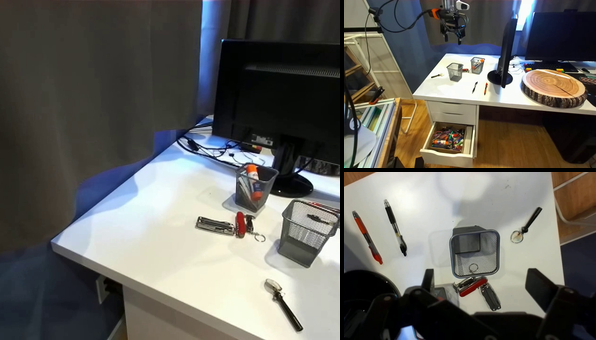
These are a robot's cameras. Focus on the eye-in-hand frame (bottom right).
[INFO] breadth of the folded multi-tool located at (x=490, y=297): 3.6 cm
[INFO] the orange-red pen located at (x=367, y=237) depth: 41.9 cm
